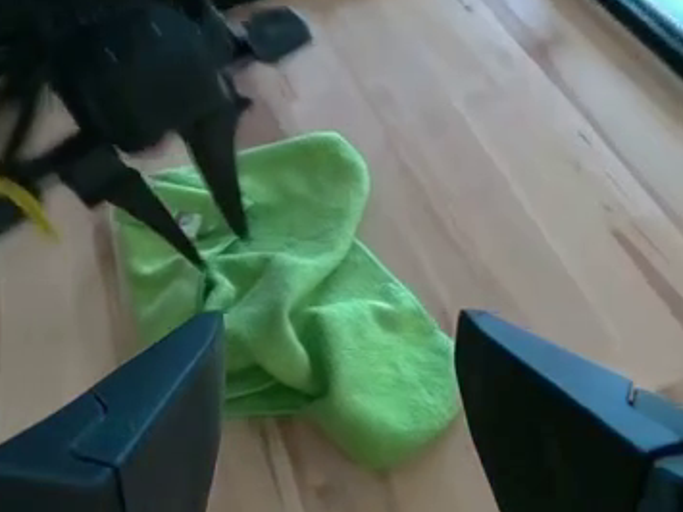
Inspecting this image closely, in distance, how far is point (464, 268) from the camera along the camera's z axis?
457mm

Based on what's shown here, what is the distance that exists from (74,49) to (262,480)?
26.7 cm

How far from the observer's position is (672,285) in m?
0.44

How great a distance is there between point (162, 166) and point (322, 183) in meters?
0.15

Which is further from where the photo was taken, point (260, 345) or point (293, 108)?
point (293, 108)

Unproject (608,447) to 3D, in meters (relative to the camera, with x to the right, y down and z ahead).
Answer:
(0.027, 0.020, 0.068)

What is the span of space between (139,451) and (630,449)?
0.05 metres

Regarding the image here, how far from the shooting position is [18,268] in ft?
1.59

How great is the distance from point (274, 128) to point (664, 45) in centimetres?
34.7

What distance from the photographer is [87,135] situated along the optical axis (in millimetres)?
276

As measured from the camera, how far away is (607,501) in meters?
0.07

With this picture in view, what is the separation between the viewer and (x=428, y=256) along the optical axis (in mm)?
464

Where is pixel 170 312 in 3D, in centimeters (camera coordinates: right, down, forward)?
(-12.1, 4.0, 43.3)

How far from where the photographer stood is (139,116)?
0.27 m

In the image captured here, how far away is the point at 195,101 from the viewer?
0.28 meters

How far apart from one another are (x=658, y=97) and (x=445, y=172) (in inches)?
7.68

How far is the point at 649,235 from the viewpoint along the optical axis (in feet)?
1.52

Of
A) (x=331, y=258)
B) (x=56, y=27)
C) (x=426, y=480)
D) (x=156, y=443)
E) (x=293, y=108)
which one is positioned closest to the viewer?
(x=156, y=443)

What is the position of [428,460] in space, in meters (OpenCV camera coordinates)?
(0.051, 0.122, 0.384)

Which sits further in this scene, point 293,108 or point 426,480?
point 293,108

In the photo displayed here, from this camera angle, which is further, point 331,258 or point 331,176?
point 331,176

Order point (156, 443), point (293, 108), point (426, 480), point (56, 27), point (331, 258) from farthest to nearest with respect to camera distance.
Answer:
point (293, 108) → point (331, 258) → point (426, 480) → point (56, 27) → point (156, 443)

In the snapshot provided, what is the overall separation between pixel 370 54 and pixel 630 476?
0.57 m
